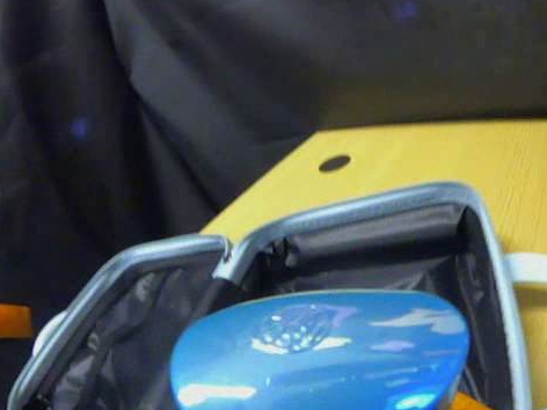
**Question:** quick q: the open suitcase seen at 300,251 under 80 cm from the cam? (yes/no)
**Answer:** yes

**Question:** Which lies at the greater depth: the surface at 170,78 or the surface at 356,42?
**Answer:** the surface at 170,78

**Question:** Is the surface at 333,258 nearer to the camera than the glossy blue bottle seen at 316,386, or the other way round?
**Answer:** the glossy blue bottle seen at 316,386

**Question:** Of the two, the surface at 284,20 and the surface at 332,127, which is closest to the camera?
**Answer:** the surface at 284,20

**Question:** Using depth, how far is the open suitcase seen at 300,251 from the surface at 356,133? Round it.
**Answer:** 38 cm

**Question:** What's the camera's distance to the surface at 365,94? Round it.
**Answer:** 59 cm

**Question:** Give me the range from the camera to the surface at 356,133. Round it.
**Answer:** 67 cm

